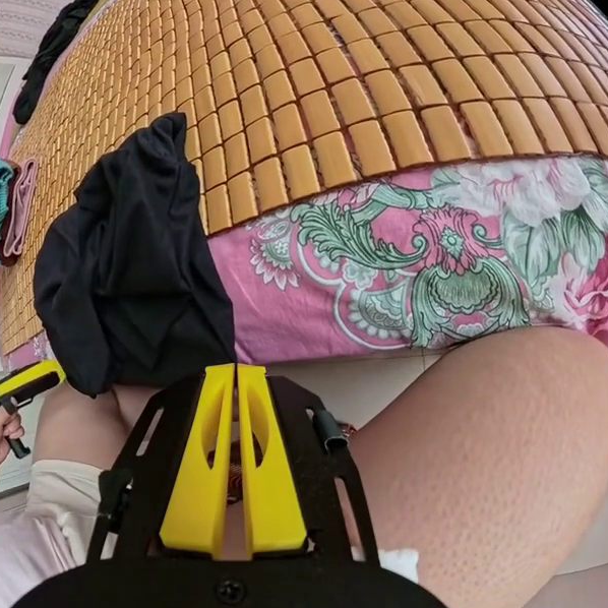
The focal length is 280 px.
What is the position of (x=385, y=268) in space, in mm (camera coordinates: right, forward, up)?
(47, 165, 21)

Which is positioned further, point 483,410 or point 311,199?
point 311,199

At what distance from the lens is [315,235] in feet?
0.591

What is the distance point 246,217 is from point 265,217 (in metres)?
0.014

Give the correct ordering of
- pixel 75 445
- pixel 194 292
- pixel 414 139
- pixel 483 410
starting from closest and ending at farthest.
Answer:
pixel 483 410 < pixel 414 139 < pixel 194 292 < pixel 75 445

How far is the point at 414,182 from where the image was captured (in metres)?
0.159

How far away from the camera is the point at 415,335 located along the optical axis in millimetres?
176

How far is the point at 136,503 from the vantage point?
0.155ft

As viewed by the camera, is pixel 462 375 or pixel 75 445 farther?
pixel 75 445

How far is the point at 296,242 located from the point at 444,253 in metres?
0.089

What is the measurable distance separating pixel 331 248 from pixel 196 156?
149 millimetres

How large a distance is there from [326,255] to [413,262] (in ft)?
0.168

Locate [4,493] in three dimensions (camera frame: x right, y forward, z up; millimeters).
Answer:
(-1406, 609, -857)

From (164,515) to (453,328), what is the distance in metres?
0.177

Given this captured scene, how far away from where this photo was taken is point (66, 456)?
0.900 ft

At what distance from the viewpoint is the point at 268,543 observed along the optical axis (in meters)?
0.047

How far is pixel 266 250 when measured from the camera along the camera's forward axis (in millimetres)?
190

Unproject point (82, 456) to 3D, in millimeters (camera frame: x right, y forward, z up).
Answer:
(-320, 286, -216)

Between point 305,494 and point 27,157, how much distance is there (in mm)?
928

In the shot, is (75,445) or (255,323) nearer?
(255,323)

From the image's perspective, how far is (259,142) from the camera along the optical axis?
0.630 feet

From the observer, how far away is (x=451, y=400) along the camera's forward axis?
134 mm

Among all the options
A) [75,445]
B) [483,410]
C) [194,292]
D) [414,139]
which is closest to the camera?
[483,410]
